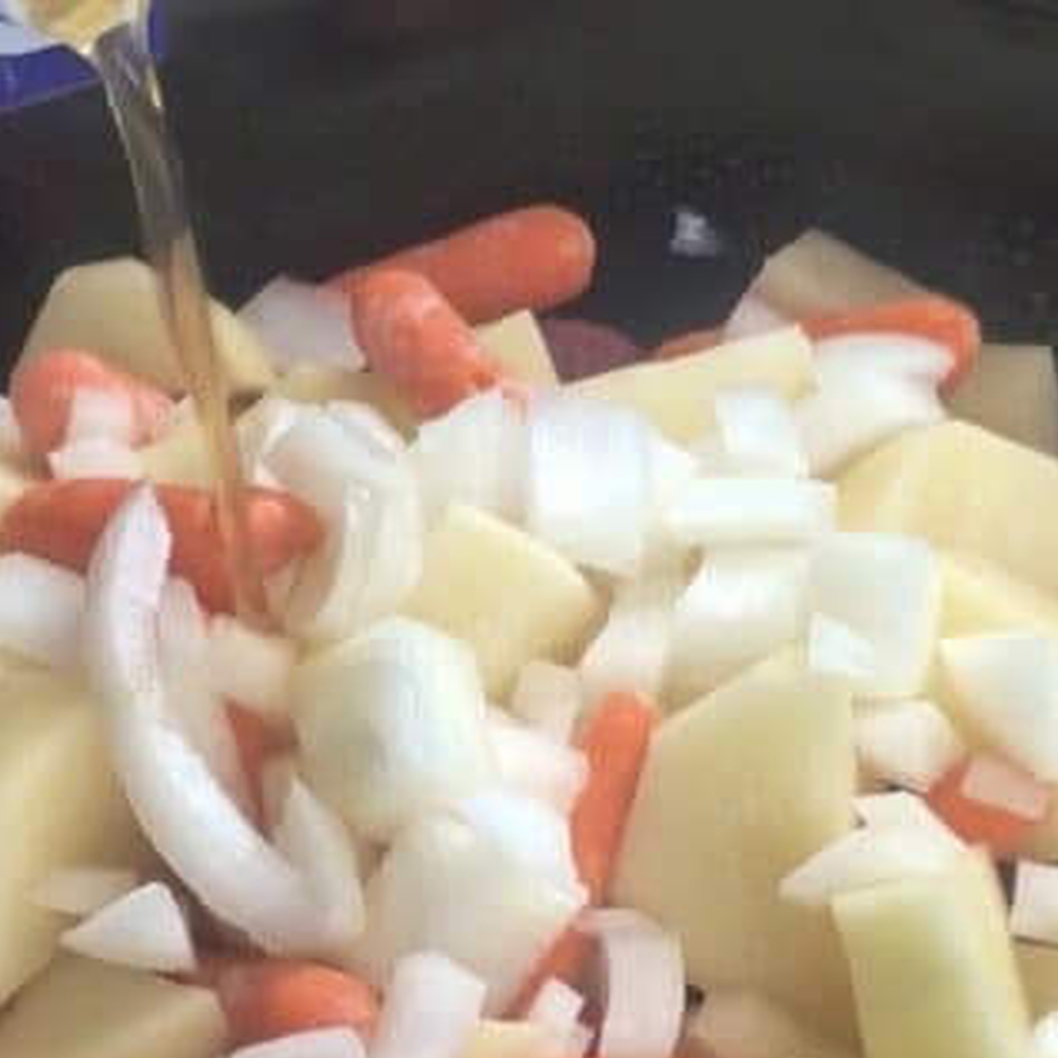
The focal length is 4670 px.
Does the chopped white onion seen at (168, 753) fall at a range of less than 31 cm from the camera? Nope
Measure how far the chopped white onion seen at (168, 753) and the spot at (843, 573) are from each other. [centimeters] 9.2 cm
Looking at this photo, what's the depth of the spot at (410, 580) in centimeters? 59.1 cm
How far does the camera sit from the spot at (776, 387) in centimeters? 64.8 cm
